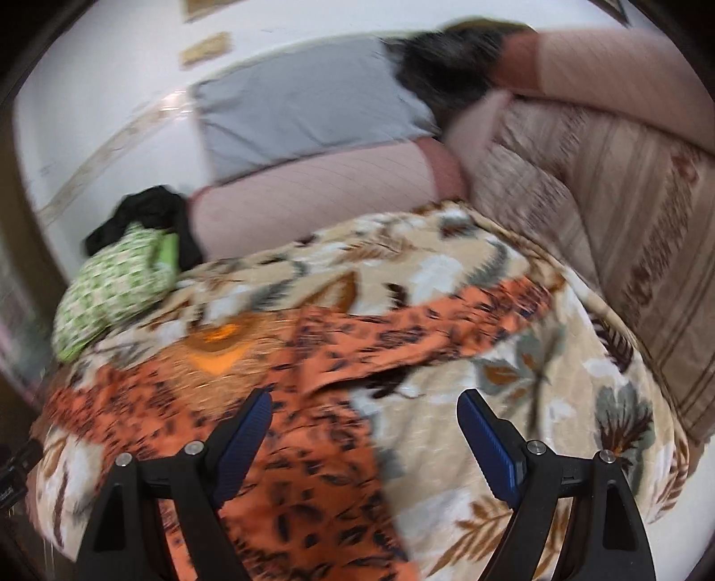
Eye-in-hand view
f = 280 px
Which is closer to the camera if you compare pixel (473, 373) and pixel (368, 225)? Pixel (473, 373).
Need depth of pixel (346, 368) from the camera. 28.9 centimetres.
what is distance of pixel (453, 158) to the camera 64.3 centimetres.
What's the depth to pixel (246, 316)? 46.8 centimetres.
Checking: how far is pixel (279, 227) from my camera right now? 62.2 centimetres.
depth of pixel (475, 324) 32.0 centimetres.
